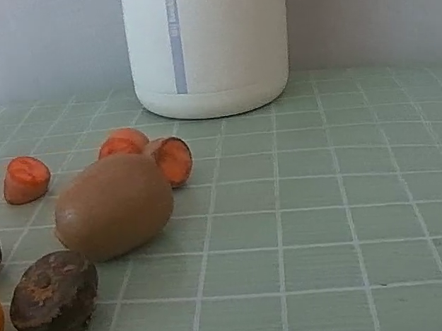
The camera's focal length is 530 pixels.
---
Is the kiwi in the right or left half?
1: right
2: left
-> 2
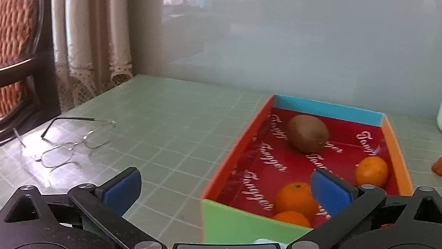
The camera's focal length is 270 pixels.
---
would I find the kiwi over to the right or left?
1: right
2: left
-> 1
